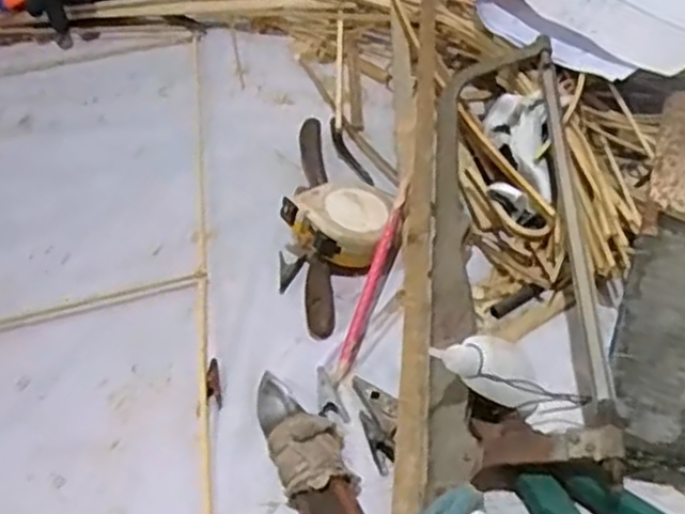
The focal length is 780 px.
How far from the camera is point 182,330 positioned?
1.792ft

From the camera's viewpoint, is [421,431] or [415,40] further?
[415,40]

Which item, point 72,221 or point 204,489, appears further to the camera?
point 72,221

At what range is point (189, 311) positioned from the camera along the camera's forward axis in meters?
0.557

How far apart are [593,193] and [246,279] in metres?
0.251

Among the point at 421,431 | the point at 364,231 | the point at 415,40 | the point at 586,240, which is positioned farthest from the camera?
the point at 415,40

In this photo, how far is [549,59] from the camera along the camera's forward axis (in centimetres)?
61.0

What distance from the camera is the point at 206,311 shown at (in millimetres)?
555

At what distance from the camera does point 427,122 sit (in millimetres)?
600

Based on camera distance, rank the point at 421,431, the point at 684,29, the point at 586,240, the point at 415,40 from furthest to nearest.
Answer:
the point at 415,40, the point at 684,29, the point at 586,240, the point at 421,431

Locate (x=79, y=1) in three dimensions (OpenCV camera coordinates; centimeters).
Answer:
(-30.1, -29.3, 90.3)

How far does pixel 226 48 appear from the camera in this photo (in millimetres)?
836

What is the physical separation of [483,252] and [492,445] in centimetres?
17.0

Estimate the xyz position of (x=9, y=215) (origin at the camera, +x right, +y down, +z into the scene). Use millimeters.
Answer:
(-281, -35, 667)

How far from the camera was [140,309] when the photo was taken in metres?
0.569

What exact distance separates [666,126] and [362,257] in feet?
0.802

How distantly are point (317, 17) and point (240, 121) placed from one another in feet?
0.553

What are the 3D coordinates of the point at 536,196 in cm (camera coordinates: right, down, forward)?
(13.6, -4.3, 54.1)

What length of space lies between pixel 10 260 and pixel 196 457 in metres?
0.263

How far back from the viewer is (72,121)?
0.773 meters

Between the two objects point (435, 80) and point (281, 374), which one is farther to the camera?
point (435, 80)

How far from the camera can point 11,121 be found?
2.596 ft

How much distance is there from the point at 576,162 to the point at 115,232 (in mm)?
360
